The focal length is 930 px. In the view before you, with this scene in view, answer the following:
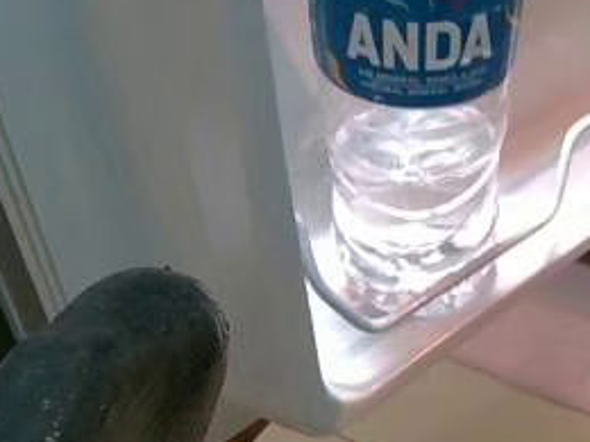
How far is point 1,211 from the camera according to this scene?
0.281 metres

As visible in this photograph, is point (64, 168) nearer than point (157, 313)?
No

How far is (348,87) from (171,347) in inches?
7.85

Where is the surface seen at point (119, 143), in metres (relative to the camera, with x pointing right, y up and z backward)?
(-0.045, 0.020, -0.255)

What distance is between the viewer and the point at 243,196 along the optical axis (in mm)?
238

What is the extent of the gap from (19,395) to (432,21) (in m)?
0.204

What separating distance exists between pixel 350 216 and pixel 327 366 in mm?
52

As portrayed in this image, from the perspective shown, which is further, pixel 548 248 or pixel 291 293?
pixel 548 248

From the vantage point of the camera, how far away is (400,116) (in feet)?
0.910

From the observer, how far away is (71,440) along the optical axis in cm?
6.8

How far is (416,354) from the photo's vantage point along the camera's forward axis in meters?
0.297

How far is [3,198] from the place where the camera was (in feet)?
0.891

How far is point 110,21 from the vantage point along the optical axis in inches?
9.09

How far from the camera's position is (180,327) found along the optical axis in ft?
0.297

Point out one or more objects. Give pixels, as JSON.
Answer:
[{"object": "water bottle", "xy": [416, 73]}]

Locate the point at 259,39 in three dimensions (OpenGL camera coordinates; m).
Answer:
(-0.007, 0.040, -0.208)

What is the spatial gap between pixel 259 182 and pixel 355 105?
0.061m

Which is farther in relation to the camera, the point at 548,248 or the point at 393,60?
the point at 548,248
